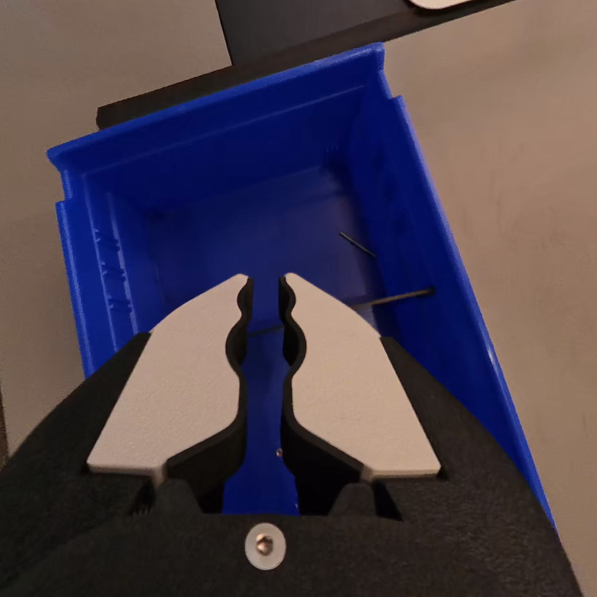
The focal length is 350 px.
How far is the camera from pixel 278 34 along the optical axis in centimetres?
32.6

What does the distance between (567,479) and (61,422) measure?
13.09 inches

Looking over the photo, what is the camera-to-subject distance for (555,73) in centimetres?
31.4

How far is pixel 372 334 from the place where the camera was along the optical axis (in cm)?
9.9

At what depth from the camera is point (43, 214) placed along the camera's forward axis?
30.7 cm

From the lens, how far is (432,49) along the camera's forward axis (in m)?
0.320

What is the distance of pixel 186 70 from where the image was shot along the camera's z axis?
12.73 inches

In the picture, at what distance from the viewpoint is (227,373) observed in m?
0.081

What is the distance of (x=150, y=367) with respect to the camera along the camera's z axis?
81mm

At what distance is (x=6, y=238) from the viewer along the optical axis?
11.99 inches

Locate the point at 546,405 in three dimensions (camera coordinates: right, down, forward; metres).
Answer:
(0.181, 0.081, 0.279)

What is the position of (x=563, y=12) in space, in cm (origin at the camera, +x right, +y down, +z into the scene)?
(22.0, -24.1, 32.0)

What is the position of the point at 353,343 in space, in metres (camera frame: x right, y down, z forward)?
(0.014, 0.012, 0.095)
